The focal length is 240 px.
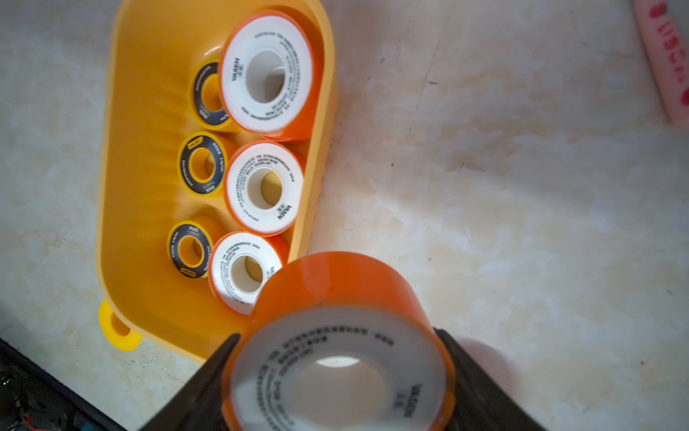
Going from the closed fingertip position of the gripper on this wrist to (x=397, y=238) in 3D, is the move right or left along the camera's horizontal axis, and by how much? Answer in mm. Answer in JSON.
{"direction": "right", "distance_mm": 50}

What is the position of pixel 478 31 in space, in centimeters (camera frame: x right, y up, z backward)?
(10.3, 11.9, -17.4)

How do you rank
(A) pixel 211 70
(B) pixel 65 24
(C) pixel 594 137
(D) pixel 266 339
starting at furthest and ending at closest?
(B) pixel 65 24, (A) pixel 211 70, (C) pixel 594 137, (D) pixel 266 339

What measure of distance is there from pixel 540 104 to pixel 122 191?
1.057 feet

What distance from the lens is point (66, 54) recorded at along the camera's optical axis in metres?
0.27

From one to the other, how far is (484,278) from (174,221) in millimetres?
283

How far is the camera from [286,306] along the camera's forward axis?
66mm

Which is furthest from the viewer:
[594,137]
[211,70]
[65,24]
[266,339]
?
[65,24]

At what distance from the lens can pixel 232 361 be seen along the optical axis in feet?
0.22

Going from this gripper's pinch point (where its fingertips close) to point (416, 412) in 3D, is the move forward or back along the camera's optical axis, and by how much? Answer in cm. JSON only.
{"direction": "back", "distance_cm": 2.0}

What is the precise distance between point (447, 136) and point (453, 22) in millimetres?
76

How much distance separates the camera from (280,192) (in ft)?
0.69

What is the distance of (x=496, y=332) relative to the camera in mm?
189

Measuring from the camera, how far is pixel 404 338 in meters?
0.07

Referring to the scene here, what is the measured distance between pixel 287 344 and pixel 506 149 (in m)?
0.19

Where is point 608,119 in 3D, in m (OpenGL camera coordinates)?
(0.183, 0.055, -0.161)

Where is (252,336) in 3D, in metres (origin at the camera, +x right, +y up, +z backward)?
(-0.024, -0.033, -0.067)

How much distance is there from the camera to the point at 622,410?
0.17 metres

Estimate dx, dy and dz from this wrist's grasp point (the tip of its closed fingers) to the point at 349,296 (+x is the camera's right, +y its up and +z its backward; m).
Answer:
(0.003, 0.028, 0.030)

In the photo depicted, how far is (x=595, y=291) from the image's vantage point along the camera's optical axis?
0.17 metres

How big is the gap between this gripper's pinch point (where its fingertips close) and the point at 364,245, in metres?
0.12

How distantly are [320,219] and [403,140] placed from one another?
0.303 ft

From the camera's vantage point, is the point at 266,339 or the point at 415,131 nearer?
the point at 266,339

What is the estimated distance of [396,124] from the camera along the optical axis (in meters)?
0.19

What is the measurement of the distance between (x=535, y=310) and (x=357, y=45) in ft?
0.77

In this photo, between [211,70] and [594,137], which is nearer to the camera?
[594,137]

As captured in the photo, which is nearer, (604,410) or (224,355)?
(224,355)
